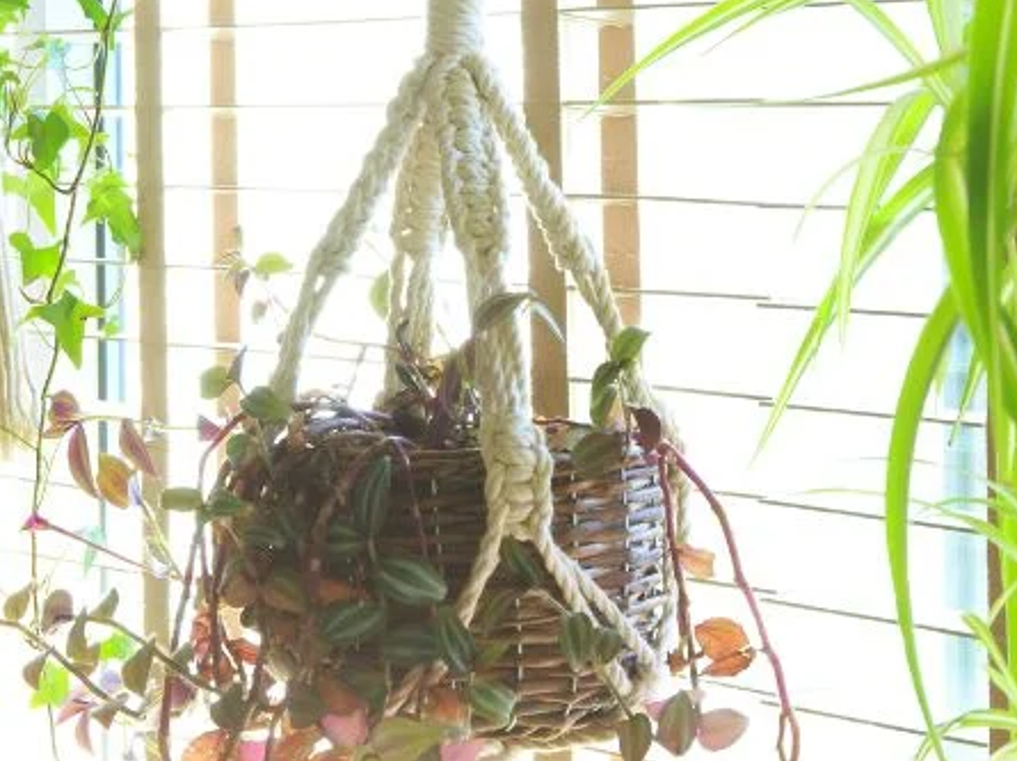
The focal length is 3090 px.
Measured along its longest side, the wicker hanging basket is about 0.6 ft.
